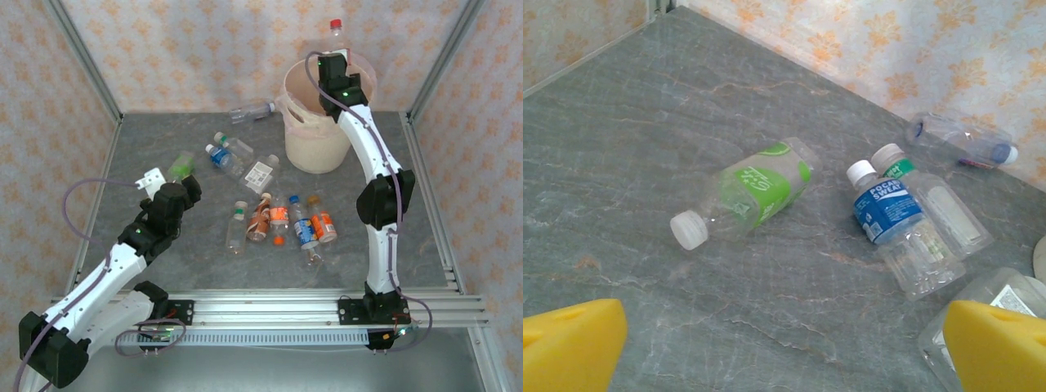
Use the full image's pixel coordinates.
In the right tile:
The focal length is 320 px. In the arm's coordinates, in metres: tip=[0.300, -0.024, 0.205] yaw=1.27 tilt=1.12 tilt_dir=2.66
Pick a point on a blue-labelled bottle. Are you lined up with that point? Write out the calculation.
Blue-labelled bottle: pixel (889, 214)
Where the gripper would land if it went straight down: (701, 387)
Error right in the picture ≈ 0.160 m
Error up in the picture ≈ 0.152 m
Picture right, in the arm's axes = (cos(yaw), sin(yaw)) = (cos(1.27), sin(1.27)) = (0.296, 0.955)
Picture up, in the arm's axes = (-sin(yaw), cos(yaw)) = (-0.955, 0.296)
Move = error right × picture right + error up × picture up = 0.160 × (0.296, 0.955) + 0.152 × (-0.955, 0.296) = (-0.098, 0.198) m
New position = tip + move = (0.300, -0.024) + (-0.098, 0.198) = (0.202, 0.174) m
Length of the move = √((-0.098)² + 0.198²) = 0.221 m
Lined up (within 0.02 m)? 0.221 ≥ 0.02, so no
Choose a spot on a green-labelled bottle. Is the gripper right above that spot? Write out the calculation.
Green-labelled bottle: pixel (756, 190)
Where the gripper would land if it went straight down: (701, 387)
Error right in the picture ≈ 0.020 m
Error up in the picture ≈ 0.151 m
Picture right, in the arm's axes = (cos(yaw), sin(yaw)) = (cos(1.27), sin(1.27)) = (0.296, 0.955)
Picture up, in the arm's axes = (-sin(yaw), cos(yaw)) = (-0.955, 0.296)
Move = error right × picture right + error up × picture up = 0.020 × (0.296, 0.955) + 0.151 × (-0.955, 0.296) = (-0.138, 0.064) m
New position = tip + move = (0.300, -0.024) + (-0.138, 0.064) = (0.162, 0.040) m
Length of the move = √((-0.138)² + 0.064²) = 0.152 m
Lined up (within 0.02 m)? 0.152 ≥ 0.02, so no
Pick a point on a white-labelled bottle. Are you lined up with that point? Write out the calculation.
White-labelled bottle: pixel (1013, 299)
Where the gripper would land if it went straight down: (701, 387)
Error right in the picture ≈ 0.288 m
Error up in the picture ≈ 0.078 m
Picture right, in the arm's axes = (cos(yaw), sin(yaw)) = (cos(1.27), sin(1.27)) = (0.296, 0.955)
Picture up, in the arm's axes = (-sin(yaw), cos(yaw)) = (-0.955, 0.296)
Move = error right × picture right + error up × picture up = 0.288 × (0.296, 0.955) + 0.078 × (-0.955, 0.296) = (0.011, 0.298) m
New position = tip + move = (0.300, -0.024) + (0.011, 0.298) = (0.311, 0.274) m
Length of the move = √(0.011² + 0.298²) = 0.298 m
Lined up (within 0.02 m)? 0.298 ≥ 0.02, so no
